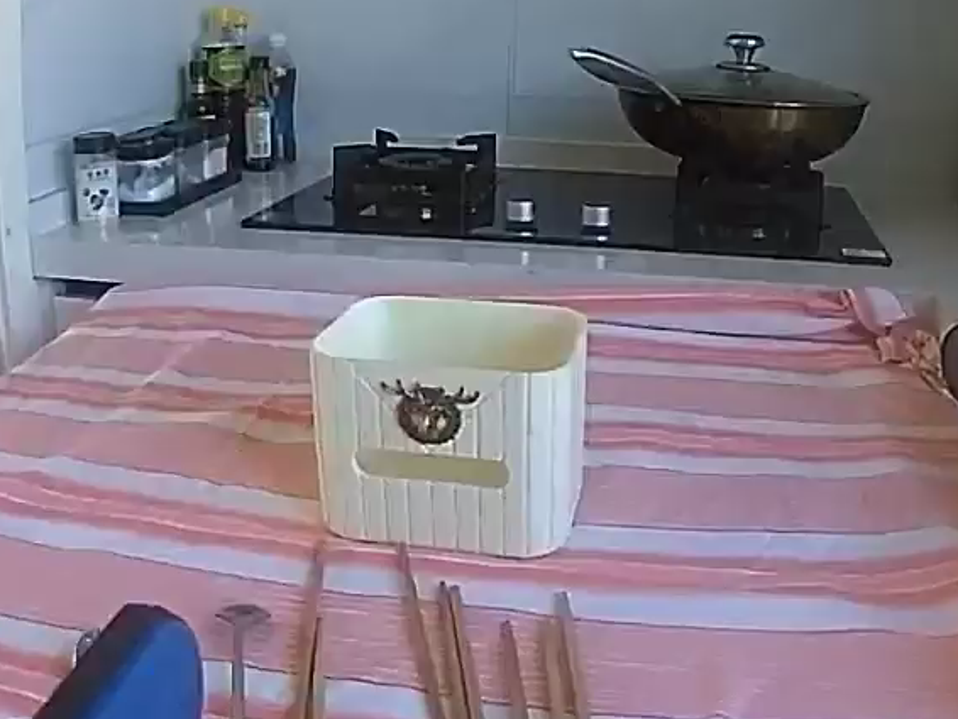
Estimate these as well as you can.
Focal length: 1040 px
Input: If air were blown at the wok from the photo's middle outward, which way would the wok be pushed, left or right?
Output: Right.
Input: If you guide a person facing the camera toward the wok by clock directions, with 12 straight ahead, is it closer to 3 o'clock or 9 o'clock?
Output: 9 o'clock.
